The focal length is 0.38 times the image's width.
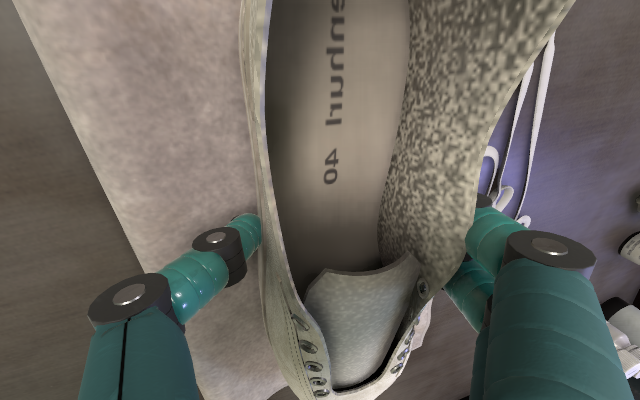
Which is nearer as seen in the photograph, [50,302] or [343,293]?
[343,293]

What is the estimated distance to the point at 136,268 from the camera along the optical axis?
14.5cm

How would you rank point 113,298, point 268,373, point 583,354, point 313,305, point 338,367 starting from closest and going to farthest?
point 583,354, point 113,298, point 313,305, point 338,367, point 268,373

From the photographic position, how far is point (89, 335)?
0.516 feet

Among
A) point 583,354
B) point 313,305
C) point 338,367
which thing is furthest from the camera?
point 338,367

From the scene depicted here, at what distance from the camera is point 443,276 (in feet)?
0.310

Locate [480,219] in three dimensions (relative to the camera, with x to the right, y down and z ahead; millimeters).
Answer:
(52, 6, 84)

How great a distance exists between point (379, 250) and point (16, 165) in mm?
170

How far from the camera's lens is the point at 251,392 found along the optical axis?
203 mm

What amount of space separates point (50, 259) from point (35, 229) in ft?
0.059

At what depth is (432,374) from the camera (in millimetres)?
310

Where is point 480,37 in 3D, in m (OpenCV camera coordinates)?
(0.043, -0.043, 0.070)

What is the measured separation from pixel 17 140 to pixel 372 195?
15.2cm

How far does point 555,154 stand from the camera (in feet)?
0.638

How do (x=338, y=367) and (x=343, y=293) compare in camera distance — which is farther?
(x=338, y=367)

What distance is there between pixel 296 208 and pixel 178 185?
2.13 inches

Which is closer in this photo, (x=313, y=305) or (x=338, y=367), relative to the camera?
(x=313, y=305)

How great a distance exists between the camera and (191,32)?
100 mm

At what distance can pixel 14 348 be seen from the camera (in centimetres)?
14.8

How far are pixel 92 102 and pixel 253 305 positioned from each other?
139 millimetres

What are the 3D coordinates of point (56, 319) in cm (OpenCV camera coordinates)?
(-14.8, 6.7, 14.7)

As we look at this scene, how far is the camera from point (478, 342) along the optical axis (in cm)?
7.5

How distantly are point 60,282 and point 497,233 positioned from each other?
7.93 inches
